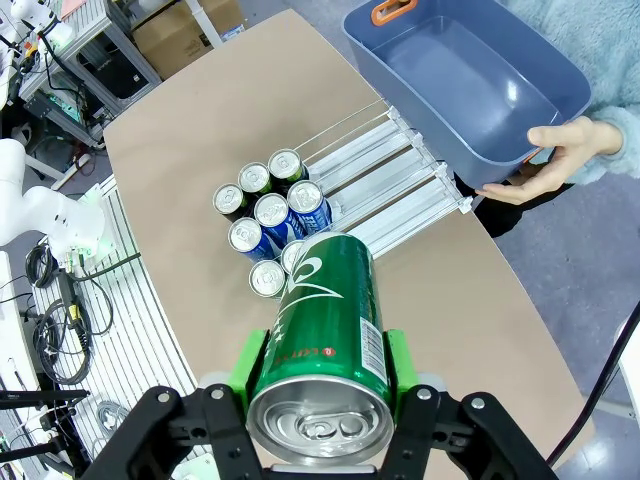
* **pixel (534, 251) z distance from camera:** 142.1 cm
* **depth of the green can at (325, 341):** 10.9 cm
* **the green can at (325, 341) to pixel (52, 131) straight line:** 256.1 cm
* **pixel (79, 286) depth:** 86.0 cm
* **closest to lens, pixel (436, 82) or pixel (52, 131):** Pixel (436, 82)
